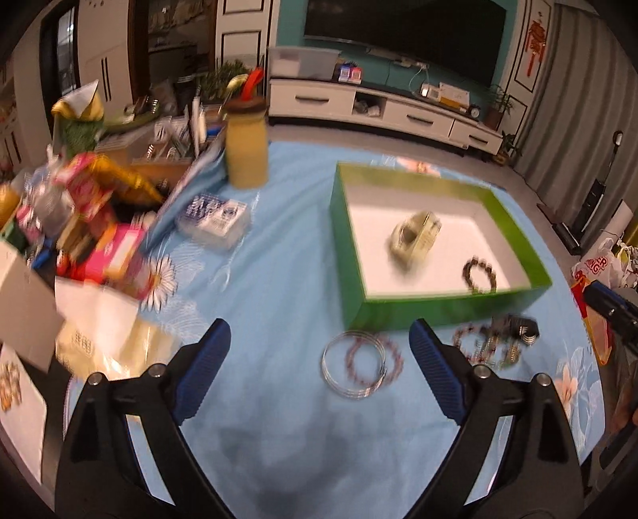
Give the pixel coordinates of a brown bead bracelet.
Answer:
(481, 276)

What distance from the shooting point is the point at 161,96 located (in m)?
0.299

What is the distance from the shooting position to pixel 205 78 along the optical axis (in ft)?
4.309

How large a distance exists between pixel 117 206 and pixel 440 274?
1.561 ft

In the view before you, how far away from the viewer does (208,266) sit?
25.9 cm

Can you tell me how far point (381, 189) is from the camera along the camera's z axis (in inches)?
13.34

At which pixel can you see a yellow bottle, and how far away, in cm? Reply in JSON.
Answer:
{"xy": [245, 148], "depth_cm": 31.9}

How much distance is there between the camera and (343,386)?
19.4 cm

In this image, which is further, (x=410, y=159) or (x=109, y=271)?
(x=410, y=159)

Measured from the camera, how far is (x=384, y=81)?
1605 mm

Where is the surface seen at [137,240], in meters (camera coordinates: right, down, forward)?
(-0.181, -0.012, 0.196)

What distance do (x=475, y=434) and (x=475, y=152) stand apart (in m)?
2.540

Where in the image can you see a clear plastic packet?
(215, 218)

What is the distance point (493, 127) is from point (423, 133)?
2.763ft

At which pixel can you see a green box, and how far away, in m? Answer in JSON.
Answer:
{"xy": [514, 226], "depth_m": 0.281}

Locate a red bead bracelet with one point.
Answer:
[359,365]

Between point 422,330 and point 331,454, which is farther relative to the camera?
point 331,454

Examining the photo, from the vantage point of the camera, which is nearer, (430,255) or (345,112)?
(430,255)

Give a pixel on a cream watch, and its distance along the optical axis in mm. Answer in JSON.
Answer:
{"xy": [415, 236], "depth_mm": 269}

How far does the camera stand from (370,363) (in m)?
0.210

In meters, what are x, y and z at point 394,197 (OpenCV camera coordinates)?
(0.114, -0.083, 0.351)

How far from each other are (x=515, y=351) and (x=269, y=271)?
1.046 feet

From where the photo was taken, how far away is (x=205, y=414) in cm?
15.9
